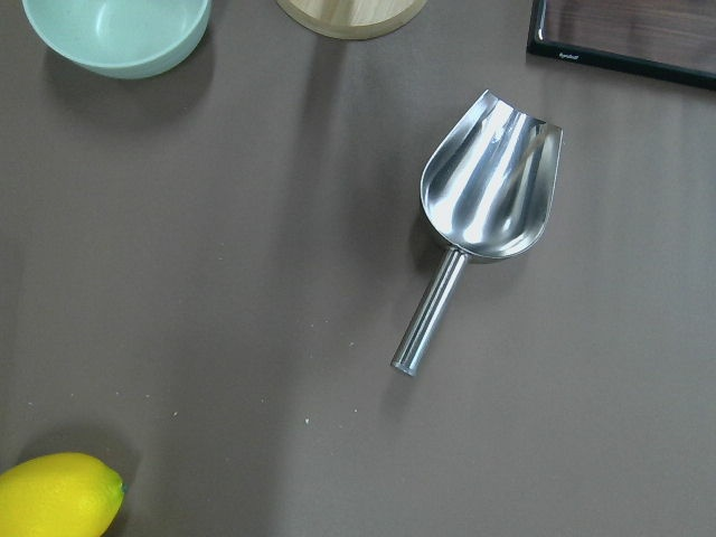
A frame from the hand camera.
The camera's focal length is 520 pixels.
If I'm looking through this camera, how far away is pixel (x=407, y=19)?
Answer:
Somewhere near 43.1 cm.
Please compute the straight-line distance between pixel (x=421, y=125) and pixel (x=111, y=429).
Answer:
Around 33.2 cm.
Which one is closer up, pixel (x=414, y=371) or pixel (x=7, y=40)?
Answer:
Pixel (x=414, y=371), by the look of it.
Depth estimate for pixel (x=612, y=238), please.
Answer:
Close to 41.4 cm.
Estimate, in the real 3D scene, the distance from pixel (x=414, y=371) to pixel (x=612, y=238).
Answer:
I get 20.4 cm.
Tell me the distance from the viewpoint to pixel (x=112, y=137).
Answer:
I'd estimate 41.0 cm.
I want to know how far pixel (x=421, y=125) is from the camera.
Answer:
I'd estimate 42.2 cm.
